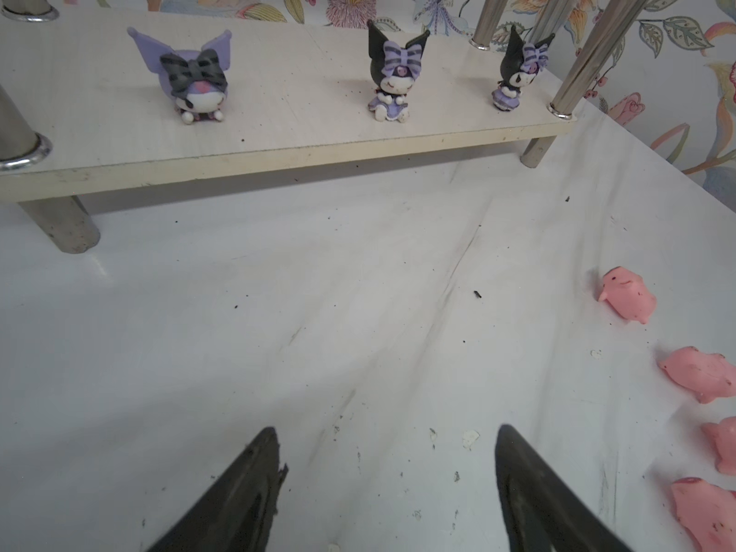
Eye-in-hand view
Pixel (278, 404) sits 18.7 cm from the camera.
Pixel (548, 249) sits 30.8 cm from the camera.
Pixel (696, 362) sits 22.8 cm from the camera.
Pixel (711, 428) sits 22.0 cm from the camera.
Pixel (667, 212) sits 39.5 cm from the camera.
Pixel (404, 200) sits 30.6 cm from the camera.
